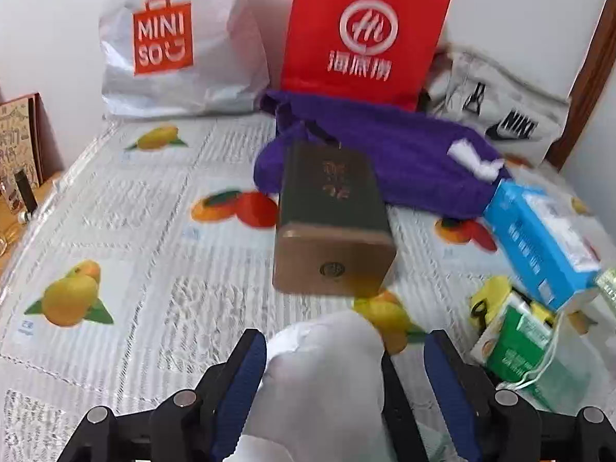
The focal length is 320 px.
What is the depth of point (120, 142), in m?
0.319
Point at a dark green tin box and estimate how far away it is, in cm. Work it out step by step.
Position in the image: (330, 221)
Endpoints: (278, 214), (389, 223)
Size in the image = √((389 - 278)² + (223 - 214)²) = 111 px
Actual size ≈ 7.6 cm
Distance from the camera = focal length × actual size / size in the image = 320 × 7.6 / 111 = 21.9 cm
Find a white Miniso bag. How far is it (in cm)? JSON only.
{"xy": [185, 14], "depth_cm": 25.2}
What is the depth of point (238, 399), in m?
0.082
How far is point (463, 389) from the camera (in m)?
0.077
